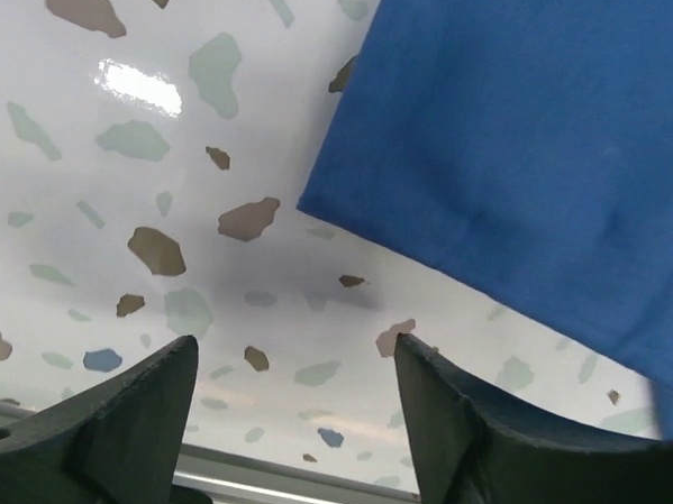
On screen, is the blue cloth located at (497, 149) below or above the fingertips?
Above.
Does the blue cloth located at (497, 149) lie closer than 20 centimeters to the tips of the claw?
Yes.
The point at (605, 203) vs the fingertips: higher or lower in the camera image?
Higher.
